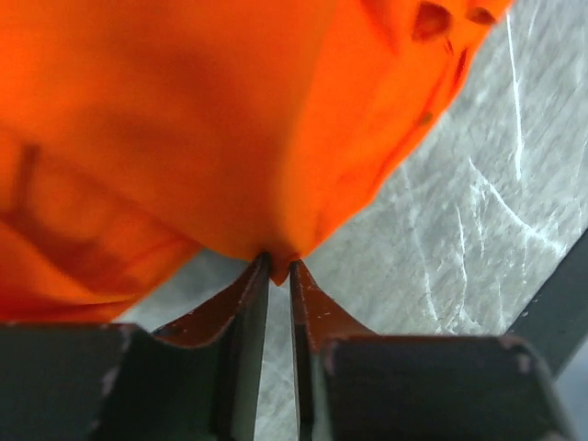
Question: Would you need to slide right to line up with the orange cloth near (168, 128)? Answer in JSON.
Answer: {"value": false}

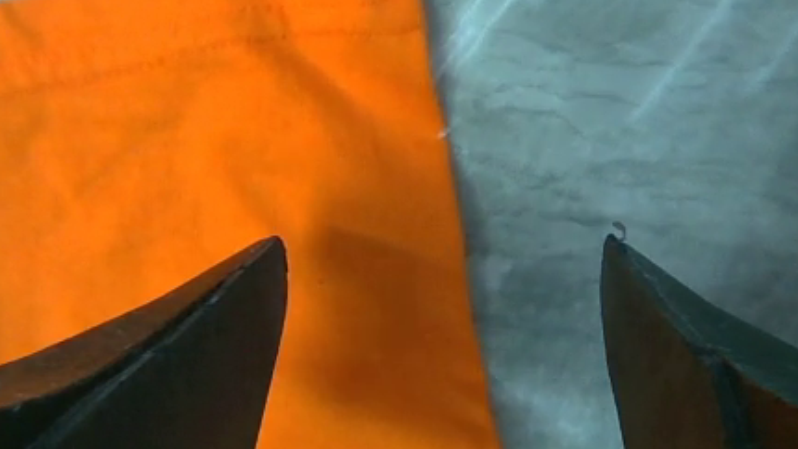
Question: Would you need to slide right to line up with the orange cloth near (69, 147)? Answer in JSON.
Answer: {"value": false}

